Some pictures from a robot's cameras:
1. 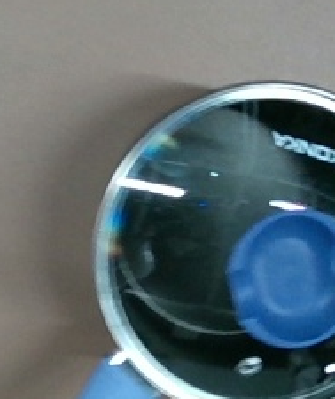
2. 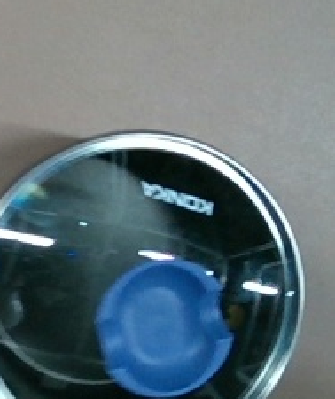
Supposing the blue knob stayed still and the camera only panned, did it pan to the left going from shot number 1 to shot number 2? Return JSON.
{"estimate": "no"}

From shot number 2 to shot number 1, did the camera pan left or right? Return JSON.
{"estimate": "left"}

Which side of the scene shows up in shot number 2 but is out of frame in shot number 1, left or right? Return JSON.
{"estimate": "right"}

